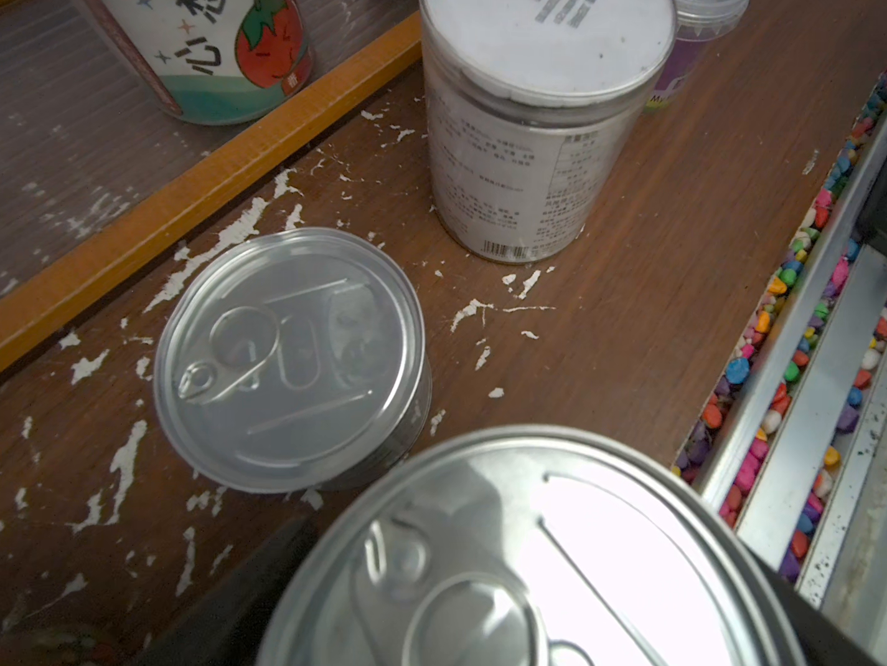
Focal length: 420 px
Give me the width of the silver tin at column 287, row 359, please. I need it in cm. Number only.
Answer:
7.5
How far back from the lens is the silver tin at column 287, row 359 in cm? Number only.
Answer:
12.4
